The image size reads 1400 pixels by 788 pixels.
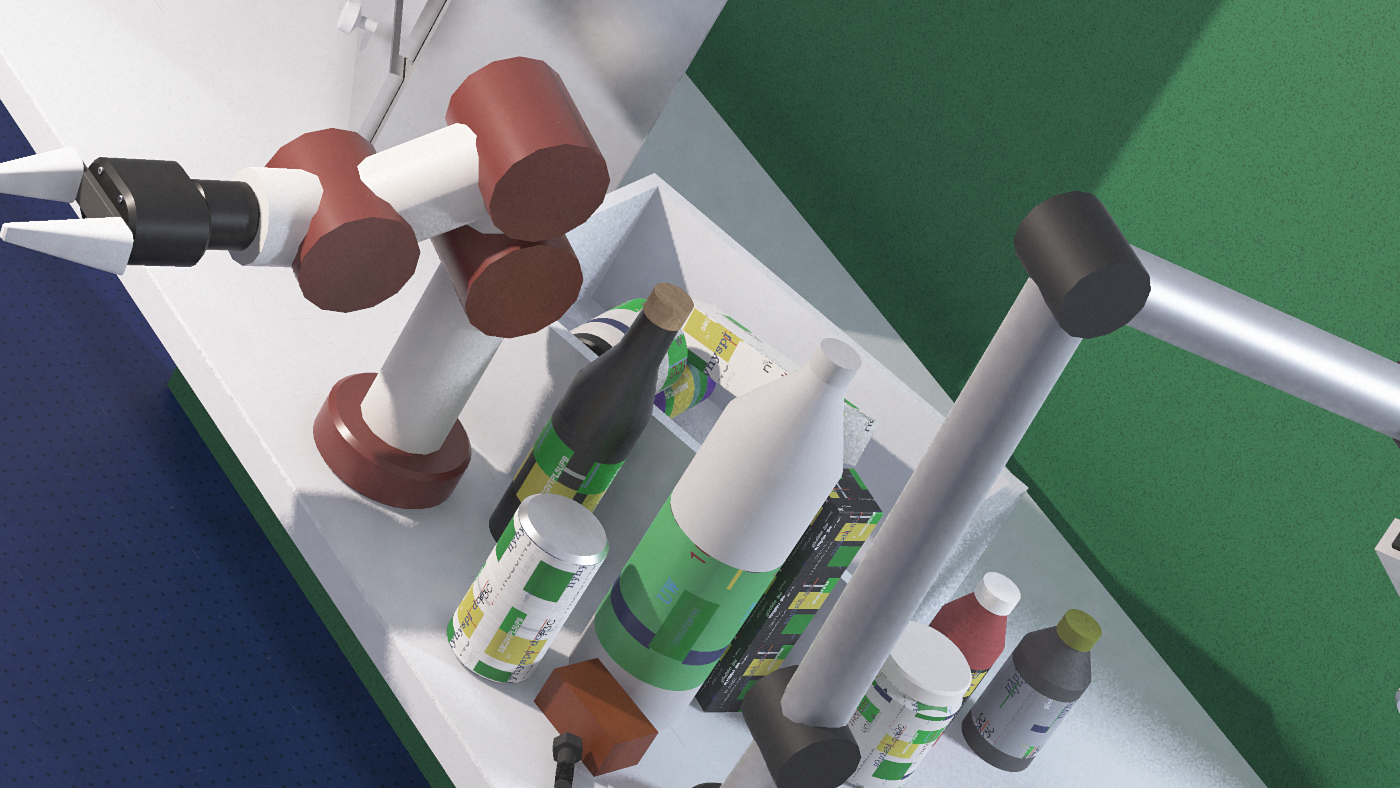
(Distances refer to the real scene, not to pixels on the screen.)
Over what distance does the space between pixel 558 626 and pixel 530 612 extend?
0.102ft

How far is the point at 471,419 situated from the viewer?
255.2 cm

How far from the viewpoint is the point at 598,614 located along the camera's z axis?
2.394 meters

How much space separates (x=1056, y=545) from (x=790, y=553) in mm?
504

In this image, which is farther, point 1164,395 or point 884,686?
point 1164,395

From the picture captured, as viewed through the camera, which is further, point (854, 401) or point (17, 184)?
point (854, 401)

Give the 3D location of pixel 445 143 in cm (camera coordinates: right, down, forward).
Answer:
(-16.6, -16.4, 231.0)

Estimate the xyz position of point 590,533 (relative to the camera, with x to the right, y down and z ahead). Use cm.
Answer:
(-7.2, 9.2, 232.6)

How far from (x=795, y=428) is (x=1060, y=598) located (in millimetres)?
568

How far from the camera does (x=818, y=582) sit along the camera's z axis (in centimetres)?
239.3

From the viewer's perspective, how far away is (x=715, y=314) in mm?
2643

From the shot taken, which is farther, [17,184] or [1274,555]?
[1274,555]

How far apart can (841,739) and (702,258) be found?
58.2 cm

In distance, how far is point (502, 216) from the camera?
2302mm

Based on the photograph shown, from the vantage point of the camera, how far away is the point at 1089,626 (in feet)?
8.273

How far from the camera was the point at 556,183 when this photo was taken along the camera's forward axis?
7.543ft

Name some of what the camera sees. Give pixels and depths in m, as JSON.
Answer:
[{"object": "bolt", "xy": [566, 758], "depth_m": 2.315}, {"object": "block", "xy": [596, 716], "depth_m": 2.334}]

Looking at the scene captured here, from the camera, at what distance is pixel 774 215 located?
3.017 metres
